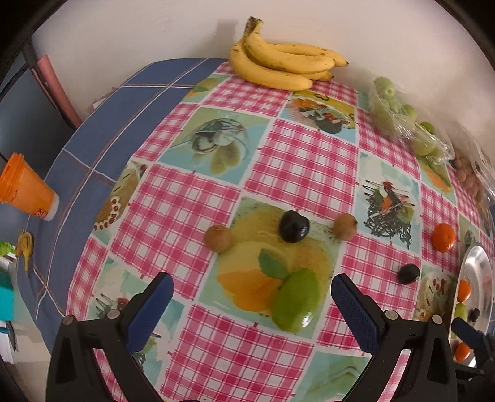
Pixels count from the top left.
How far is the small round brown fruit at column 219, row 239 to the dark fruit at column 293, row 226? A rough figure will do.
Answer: 7 cm.
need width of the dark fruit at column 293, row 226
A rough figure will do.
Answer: 3 cm.
